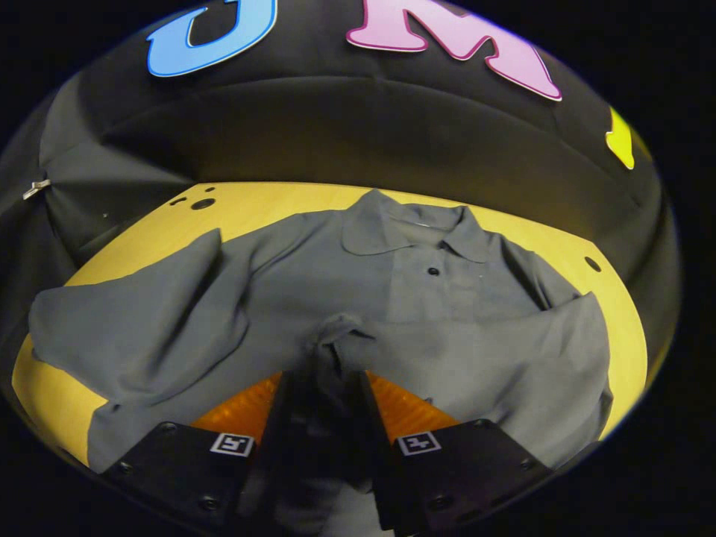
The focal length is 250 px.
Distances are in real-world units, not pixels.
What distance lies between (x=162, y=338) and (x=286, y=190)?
0.391 m

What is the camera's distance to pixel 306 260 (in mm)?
273

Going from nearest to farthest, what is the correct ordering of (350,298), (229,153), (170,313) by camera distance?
1. (170,313)
2. (350,298)
3. (229,153)

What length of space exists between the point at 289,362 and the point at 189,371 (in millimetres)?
82

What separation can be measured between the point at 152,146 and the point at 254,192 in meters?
0.347

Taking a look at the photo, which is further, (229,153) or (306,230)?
(229,153)

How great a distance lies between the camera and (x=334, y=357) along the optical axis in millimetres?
157

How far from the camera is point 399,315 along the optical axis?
215 millimetres

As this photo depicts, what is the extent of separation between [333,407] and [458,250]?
0.268 metres

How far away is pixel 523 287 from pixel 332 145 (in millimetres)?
403

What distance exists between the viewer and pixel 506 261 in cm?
29.7

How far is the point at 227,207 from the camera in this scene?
38.0 centimetres

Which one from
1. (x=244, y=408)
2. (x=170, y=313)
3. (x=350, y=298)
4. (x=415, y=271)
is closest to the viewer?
(x=244, y=408)

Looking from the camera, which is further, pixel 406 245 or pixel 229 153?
pixel 229 153

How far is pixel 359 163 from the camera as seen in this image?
418mm

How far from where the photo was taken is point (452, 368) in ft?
0.544

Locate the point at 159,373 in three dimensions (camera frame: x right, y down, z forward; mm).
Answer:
(-148, 92, 120)

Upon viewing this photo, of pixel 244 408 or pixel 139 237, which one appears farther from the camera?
pixel 139 237

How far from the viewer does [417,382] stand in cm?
15.4

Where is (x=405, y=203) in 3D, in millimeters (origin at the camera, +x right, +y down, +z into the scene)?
(81, -120, 379)

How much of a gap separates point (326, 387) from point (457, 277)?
0.208 meters

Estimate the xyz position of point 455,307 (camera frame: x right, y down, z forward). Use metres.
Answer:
(0.102, 0.044, 0.231)

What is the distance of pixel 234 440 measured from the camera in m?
0.054
